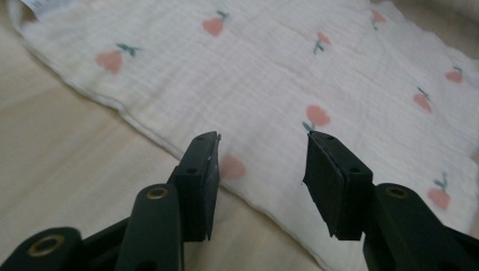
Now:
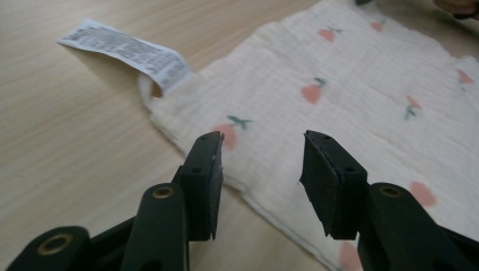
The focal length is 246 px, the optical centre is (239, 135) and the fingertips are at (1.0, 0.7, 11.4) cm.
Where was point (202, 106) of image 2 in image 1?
[88, 35]
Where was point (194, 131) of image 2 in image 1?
[75, 56]
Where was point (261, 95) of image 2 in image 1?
[158, 27]
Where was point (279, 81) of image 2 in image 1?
[181, 15]
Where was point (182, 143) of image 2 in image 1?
[58, 67]
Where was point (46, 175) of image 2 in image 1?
out of view
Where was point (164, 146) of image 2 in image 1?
[38, 69]
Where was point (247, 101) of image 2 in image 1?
[142, 31]
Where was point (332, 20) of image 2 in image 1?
out of view
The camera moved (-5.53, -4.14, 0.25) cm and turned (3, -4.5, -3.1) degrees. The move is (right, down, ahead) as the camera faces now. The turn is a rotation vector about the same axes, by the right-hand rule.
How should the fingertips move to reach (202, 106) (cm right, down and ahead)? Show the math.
Same point in image 1: (88, 35)
Lens distortion: small
Without the rotation = (88, 35) rotated by (-3, 4.5, 3.1) degrees = (121, 47)
Disparity in x = 121 - 202 = -81 px
Pixels from centre = 121 - 239 = -118 px
Depth = (focal length * move right - pixels from centre * move ahead) / disparity = (246 * (-5.53) - (-118) * 0.25) / (-81) = (-1360.38 - (-29.5)) / (-81) = -1330.88 / (-81) = 16.4 cm
Right of the camera = (x - centre x) * depth / focal length = (202 - 239) * 16.4 / 246 = -2.5 cm
Down from the camera = (y - centre y) * depth / focal length = (106 - 135) * 16.4 / 246 = -1.9 cm
From the fingertips = (right, down, depth) - fingertips = (-2.5, -1.9, 16.4) - (1.0, 0.7, 11.4) = (-3.5, -2.6, 5.0) cm
Between the fingers? no
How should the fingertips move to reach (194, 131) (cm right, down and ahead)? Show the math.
Same point in image 1: (75, 56)
Lens distortion: small
Without the rotation = (75, 56) rotated by (-3, 4.5, 3.1) degrees = (108, 66)
Disparity in x = 108 - 194 = -86 px
Pixels from centre = 108 - 239 = -131 px
Depth = (focal length * move right - pixels from centre * move ahead) / disparity = (246 * (-5.53) - (-131) * 0.25) / (-86) = (-1360.38 - (-32.75)) / (-86) = -1327.63 / (-86) = 15.4 cm
Right of the camera = (x - centre x) * depth / focal length = (194 - 239) * 15.4 / 246 = -2.8 cm
Down from the camera = (y - centre y) * depth / focal length = (131 - 135) * 15.4 / 246 = -0.3 cm
From the fingertips = (right, down, depth) - fingertips = (-2.8, -0.3, 15.4) - (1.0, 0.7, 11.4) = (-3.8, -1.0, 4.0) cm
Between the fingers? no
